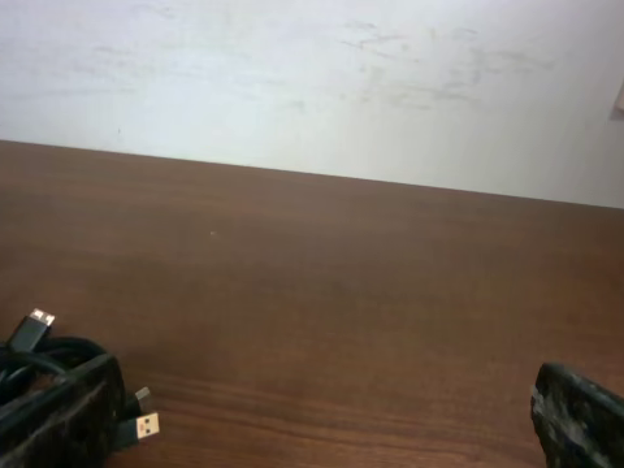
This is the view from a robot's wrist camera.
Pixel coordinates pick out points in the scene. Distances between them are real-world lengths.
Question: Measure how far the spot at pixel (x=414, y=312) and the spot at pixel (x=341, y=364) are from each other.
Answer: About 9.3 centimeters.

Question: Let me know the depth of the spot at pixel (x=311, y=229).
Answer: About 48.9 centimeters.

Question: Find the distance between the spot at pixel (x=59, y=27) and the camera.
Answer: About 56.5 centimeters.

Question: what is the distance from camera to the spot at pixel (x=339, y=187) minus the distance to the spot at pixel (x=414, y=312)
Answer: About 21.9 centimeters.

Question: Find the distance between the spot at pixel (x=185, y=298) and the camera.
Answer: About 37.3 centimeters.

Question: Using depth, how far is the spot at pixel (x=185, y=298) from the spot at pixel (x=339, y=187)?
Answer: About 29.3 centimeters.

